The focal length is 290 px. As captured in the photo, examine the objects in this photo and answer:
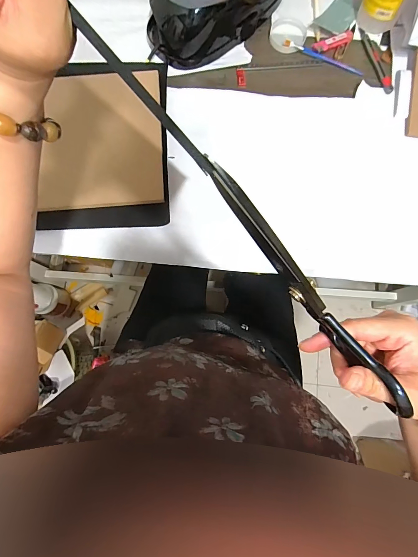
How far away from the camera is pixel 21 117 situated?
19.9 cm

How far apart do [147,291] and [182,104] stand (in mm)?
410

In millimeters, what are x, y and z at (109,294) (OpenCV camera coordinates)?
(-414, 68, 1224)

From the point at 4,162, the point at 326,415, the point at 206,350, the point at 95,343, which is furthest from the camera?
the point at 95,343

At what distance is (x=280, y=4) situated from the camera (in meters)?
0.608

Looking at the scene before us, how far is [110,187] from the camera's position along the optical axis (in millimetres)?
520

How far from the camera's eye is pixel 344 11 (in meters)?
0.599

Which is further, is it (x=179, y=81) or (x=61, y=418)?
(x=179, y=81)

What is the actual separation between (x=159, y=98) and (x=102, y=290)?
33.30 inches

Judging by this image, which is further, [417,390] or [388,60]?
[388,60]

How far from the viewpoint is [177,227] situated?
0.504 m

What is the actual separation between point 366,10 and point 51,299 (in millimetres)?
1189

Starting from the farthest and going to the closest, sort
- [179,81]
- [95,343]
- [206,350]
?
1. [95,343]
2. [179,81]
3. [206,350]

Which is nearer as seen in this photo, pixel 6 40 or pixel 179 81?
pixel 6 40

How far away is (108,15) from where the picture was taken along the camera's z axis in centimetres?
61.7

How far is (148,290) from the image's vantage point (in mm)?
725

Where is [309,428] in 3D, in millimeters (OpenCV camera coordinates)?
(95, 143, 281)

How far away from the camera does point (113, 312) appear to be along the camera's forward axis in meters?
1.219

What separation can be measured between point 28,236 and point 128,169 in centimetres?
28.6

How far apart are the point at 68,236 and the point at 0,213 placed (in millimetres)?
268

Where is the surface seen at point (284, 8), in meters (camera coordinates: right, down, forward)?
(0.154, -0.551, 0.603)

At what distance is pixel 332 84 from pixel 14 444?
0.708 metres

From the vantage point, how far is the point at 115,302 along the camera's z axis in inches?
48.17
